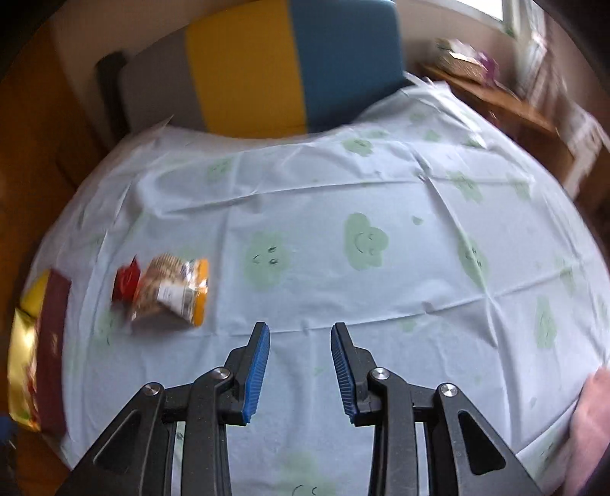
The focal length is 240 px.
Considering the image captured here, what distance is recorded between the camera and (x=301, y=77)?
595 millimetres

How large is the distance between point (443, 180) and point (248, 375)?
31.5 cm

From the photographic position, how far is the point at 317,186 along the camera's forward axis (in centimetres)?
27.4

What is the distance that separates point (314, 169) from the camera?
0.292 metres

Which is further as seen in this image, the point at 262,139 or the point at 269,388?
the point at 262,139

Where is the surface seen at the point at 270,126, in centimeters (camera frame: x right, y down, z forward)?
(-10.4, -50.7, 73.5)

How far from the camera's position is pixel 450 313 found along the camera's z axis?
0.571 feet

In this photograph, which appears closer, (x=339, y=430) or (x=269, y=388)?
(x=339, y=430)

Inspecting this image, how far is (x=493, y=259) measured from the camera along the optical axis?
0.191 metres

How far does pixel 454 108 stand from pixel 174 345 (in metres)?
0.763

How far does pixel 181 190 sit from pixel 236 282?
7.85 inches

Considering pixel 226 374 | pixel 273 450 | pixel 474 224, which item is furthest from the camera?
pixel 474 224

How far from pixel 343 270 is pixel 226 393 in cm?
16.2

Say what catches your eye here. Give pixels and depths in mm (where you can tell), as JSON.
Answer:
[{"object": "clear pack", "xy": [171, 292]}, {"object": "red wrapper", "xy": [126, 282], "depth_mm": 199}]

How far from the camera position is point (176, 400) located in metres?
0.064

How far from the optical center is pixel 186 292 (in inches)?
7.75

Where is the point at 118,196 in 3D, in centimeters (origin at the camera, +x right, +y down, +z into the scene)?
(-36.3, -14.0, 35.1)

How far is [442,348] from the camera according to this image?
161 millimetres
